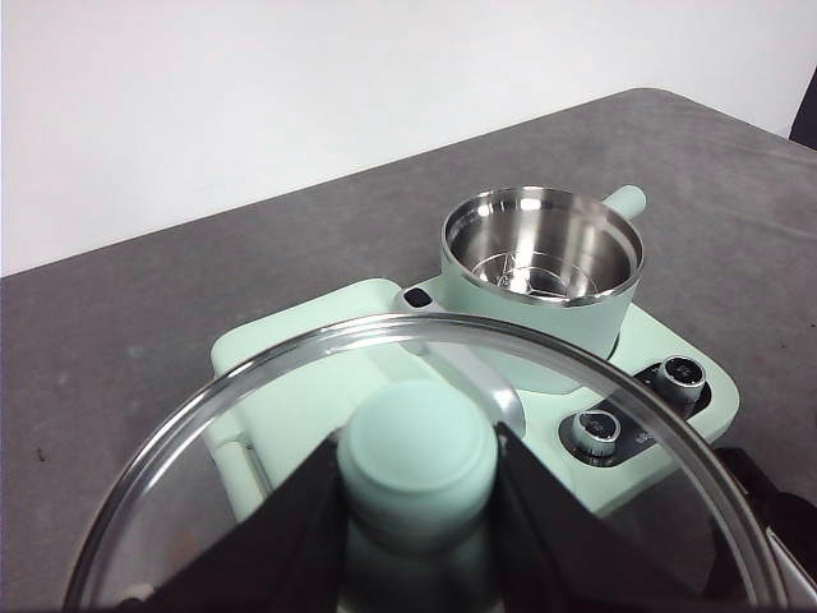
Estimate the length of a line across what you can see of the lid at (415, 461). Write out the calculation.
Actual size ~ 15.5 cm
Edge pixels: (132, 461), (716, 461)
Apparent size = 716 - 132 = 584 px
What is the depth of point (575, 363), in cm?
18.4
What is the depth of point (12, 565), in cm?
40.3
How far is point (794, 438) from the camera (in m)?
0.48
